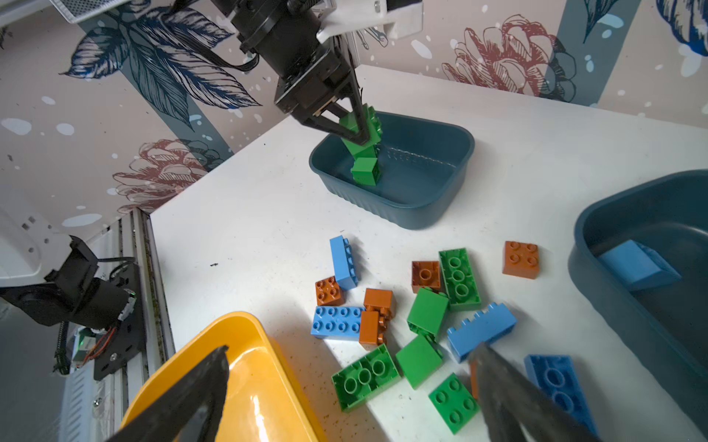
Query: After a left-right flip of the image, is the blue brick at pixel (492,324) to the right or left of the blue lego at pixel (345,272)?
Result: left
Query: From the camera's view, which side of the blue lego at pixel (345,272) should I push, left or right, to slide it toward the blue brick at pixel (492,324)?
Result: left
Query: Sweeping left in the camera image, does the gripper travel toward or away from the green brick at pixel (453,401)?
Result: away from
